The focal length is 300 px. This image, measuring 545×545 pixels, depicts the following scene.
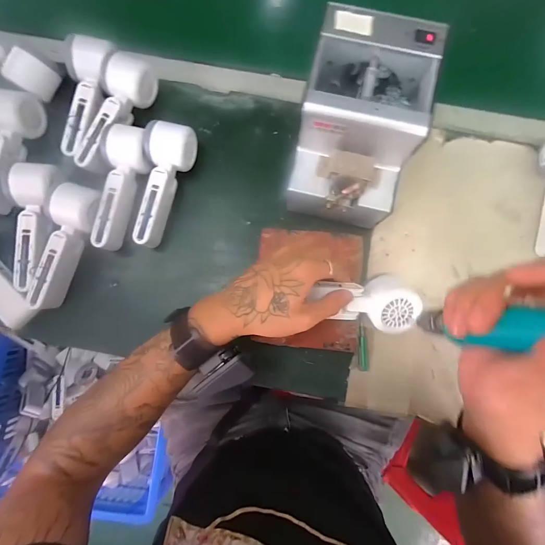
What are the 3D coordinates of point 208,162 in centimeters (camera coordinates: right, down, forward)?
(-9.3, -15.8, 43.6)

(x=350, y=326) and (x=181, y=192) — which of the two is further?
(x=181, y=192)

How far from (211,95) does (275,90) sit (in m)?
0.095

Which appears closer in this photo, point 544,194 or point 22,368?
point 544,194

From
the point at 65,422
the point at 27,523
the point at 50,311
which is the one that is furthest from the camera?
the point at 50,311

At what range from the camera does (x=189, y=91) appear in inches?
17.39

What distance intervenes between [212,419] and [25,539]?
31.0 centimetres

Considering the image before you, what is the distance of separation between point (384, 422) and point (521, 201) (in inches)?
15.91

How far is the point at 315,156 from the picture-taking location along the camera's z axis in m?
0.351

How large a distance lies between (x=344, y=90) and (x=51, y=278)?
432mm

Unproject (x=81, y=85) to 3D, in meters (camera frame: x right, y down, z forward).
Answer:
(-0.252, -0.247, 0.400)

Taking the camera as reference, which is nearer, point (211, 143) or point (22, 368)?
point (211, 143)

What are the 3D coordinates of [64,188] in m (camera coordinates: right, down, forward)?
(-0.271, -0.110, 0.395)

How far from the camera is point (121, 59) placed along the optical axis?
0.390 meters

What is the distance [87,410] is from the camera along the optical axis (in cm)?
28.8

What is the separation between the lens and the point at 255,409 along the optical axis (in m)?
0.531

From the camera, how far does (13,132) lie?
0.402m

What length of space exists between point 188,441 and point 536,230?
622mm

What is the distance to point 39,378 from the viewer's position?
0.758 metres

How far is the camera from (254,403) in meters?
0.542

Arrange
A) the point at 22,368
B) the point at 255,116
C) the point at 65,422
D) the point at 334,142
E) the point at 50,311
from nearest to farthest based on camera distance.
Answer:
1. the point at 65,422
2. the point at 334,142
3. the point at 50,311
4. the point at 255,116
5. the point at 22,368

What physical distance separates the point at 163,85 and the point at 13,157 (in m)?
0.225

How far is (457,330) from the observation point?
205 mm
